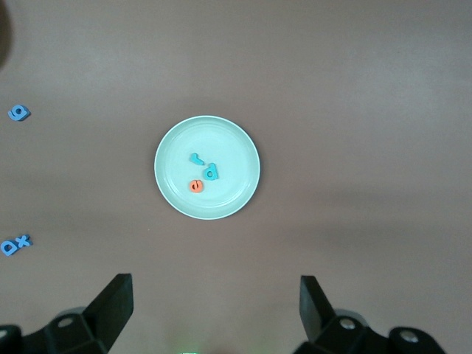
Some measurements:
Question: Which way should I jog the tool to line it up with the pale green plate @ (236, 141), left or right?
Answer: right

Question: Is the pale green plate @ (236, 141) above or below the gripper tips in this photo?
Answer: above

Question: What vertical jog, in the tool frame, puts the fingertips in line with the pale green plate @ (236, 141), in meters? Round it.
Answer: up 0.09

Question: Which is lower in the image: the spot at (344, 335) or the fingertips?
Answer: the spot at (344, 335)

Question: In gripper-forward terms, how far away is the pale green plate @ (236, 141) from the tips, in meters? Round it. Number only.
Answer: 0.39

